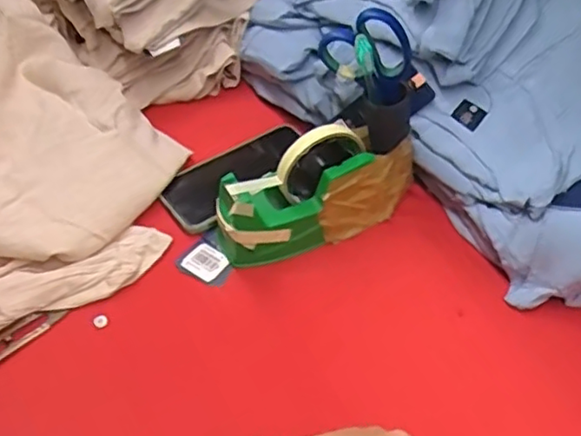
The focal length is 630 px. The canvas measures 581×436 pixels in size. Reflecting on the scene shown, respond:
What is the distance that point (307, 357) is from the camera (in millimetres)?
546

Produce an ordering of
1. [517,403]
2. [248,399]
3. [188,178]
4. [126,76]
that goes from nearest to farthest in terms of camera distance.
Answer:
[517,403] → [248,399] → [188,178] → [126,76]

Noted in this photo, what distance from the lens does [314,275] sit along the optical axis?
1.845 ft

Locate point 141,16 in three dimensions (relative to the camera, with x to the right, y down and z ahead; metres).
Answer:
(-0.158, -0.214, 0.668)

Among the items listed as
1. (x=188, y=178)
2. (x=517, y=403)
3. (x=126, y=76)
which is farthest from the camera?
(x=126, y=76)

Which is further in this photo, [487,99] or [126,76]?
[126,76]

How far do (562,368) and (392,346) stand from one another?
136mm

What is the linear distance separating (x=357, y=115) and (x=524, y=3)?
0.587ft

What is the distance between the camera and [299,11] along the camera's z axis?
0.664m

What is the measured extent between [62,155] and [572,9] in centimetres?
49.6

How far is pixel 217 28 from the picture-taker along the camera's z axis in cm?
71.6

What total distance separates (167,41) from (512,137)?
373 mm

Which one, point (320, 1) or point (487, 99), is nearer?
point (487, 99)

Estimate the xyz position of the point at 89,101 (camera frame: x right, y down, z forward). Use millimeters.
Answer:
(-214, -124, 669)

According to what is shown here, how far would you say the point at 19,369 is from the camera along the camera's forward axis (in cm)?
50.8

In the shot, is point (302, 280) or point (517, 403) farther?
point (302, 280)

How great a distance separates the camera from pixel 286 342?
55.2cm

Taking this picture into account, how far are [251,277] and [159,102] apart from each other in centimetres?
27.1

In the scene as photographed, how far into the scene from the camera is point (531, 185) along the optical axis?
0.507 m

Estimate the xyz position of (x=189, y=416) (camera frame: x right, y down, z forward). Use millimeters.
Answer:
(-85, 168, 531)

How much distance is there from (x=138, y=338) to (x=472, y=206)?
0.311 metres

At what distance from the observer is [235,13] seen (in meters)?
0.716

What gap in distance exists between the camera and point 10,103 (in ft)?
2.210
